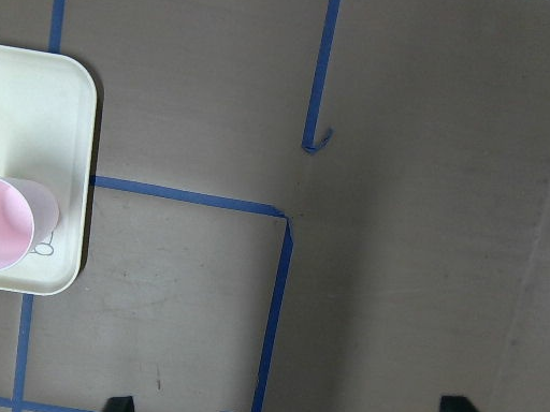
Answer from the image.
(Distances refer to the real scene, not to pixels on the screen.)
What's the straight distance from the spot at pixel 366,203 over to the spot at pixel 14,387? Roughly is fine. Estimated: 16 inches.
How far away from the viewer does the spot at pixel 14,387 sit? Roughly is fine. It's 19 inches away.
Find the distance between the spot at pixel 366,203 and the camera. Roughly is fine. Close to 19 inches.
how far is the spot at pixel 252,395 from the spot at pixel 234,158 in real life
Roughly is fine. Looks like 9 inches.
Tell me the distance between the spot at pixel 456,333 and the spot at pixel 293,386. Roughly is fine. I get 7 inches.
